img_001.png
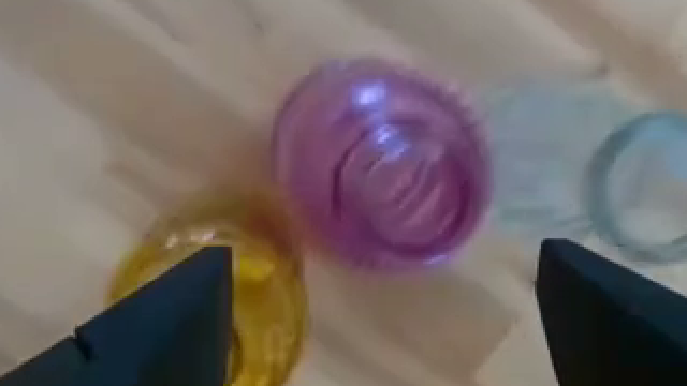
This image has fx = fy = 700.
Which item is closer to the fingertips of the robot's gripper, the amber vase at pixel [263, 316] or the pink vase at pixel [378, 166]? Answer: pink vase
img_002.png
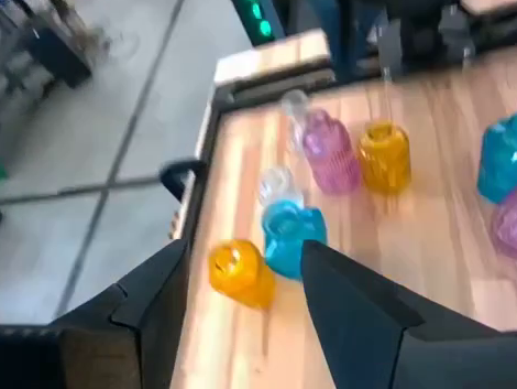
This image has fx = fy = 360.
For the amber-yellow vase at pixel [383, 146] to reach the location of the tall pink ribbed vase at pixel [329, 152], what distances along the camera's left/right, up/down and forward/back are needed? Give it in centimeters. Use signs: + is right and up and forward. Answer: -5.3, -0.3, +4.1
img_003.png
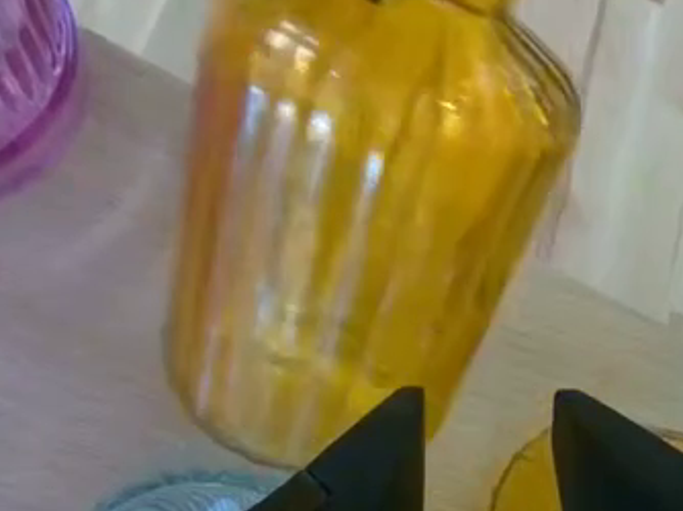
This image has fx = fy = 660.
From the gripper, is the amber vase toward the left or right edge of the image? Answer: left
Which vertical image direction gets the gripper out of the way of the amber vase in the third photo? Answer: down
